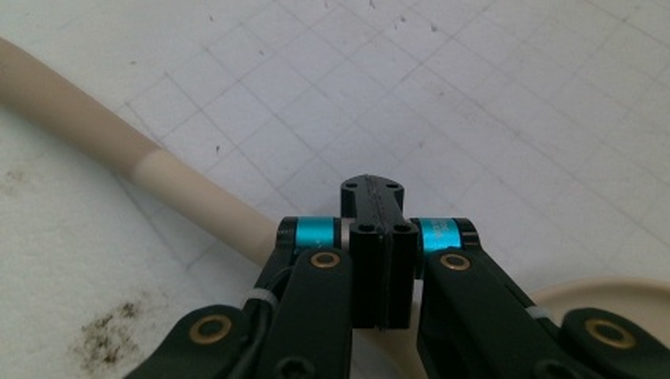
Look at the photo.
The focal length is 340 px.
A straight line from the surface at [364, 149] to the surface at [89, 240] would be 0.103 m long.
A straight line from the surface at [427, 250] to the surface at [643, 273] would be 0.086 m long.
A straight line from the surface at [21, 299] to the surface at [229, 264] would be 0.070 m long.
From where the picture was taken, the surface at [427, 250] is about 0.078 m away.
In camera coordinates, the surface at [231, 207] has a depth of 0.107 m.
Measured from the camera, the surface at [21, 299] is 0.112 m away.
